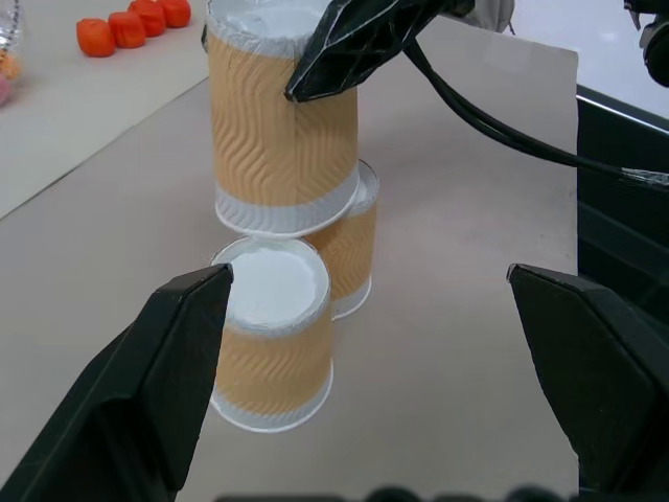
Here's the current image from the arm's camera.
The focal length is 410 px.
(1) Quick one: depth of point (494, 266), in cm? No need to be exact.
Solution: 30 cm.
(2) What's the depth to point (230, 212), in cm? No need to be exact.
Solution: 19 cm.
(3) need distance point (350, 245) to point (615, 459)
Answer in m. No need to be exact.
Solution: 0.17 m.
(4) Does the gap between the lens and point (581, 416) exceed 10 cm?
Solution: No.
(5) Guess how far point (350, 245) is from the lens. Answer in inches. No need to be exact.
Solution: 9 in.
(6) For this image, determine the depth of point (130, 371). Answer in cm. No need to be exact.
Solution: 6 cm.
